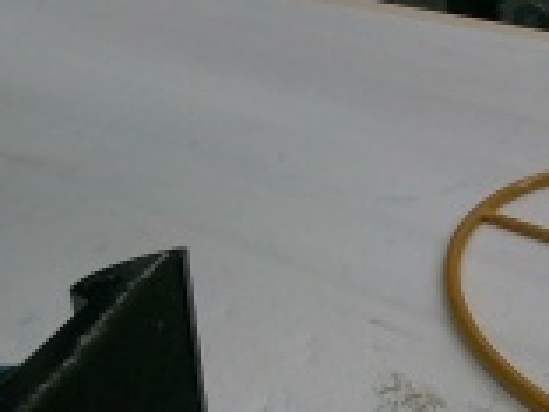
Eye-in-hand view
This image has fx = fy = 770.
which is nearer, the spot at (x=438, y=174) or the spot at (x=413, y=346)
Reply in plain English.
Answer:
The spot at (x=413, y=346) sits closer.
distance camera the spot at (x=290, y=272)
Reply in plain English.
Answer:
The depth is 24.8 cm.
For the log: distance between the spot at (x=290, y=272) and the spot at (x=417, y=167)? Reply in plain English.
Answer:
About 8.5 cm.
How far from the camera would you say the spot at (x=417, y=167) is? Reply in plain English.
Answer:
It's about 30.4 cm away.
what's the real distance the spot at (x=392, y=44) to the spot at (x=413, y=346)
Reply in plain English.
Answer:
Just about 25.8 cm.
